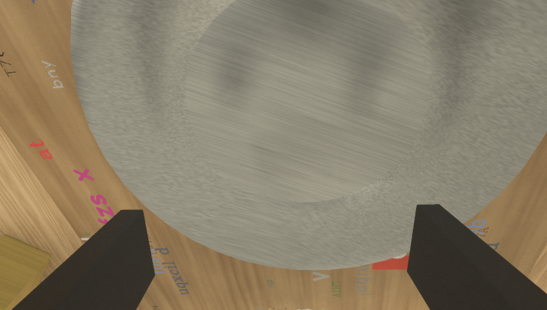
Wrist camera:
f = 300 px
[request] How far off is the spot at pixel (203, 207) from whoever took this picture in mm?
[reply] 143 millimeters.
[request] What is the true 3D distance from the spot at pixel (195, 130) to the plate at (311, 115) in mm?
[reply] 50 millimeters.
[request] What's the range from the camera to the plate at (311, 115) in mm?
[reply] 120 millimeters.
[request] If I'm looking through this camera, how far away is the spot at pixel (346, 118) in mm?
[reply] 119 millimeters.
